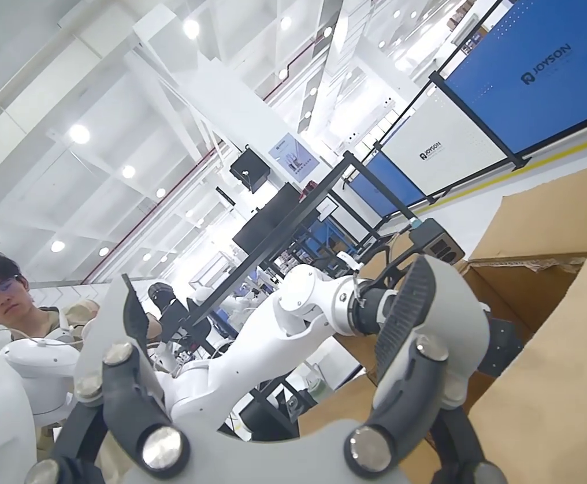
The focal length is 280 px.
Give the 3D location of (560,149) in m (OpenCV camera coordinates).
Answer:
(2.091, -0.720, 2.151)

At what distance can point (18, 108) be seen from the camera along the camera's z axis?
2.687 meters

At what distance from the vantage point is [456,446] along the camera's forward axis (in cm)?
7.3

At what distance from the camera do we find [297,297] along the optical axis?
0.395m

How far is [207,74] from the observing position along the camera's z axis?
149.02 inches

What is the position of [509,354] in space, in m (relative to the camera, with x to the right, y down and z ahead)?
(0.214, 0.113, 0.276)

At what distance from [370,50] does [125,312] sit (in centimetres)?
594.9

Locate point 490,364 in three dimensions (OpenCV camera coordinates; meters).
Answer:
(0.200, 0.126, 0.283)

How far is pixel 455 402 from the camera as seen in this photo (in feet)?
0.254

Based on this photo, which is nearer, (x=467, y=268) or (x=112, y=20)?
(x=467, y=268)

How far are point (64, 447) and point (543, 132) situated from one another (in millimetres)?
3167

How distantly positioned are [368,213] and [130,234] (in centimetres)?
440.2

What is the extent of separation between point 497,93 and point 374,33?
369.2cm

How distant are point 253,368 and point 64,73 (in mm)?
3892

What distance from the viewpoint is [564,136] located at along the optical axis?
2157 mm

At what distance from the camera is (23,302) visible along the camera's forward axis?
33.48 inches

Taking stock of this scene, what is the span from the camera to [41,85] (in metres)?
2.714

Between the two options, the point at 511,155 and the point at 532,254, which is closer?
the point at 532,254

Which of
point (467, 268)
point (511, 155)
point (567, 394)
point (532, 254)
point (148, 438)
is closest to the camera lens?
point (148, 438)

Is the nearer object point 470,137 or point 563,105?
point 563,105

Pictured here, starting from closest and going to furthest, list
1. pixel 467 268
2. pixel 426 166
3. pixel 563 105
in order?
pixel 467 268, pixel 563 105, pixel 426 166

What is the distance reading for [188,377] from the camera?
0.418 metres

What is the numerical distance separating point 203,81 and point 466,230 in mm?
3713
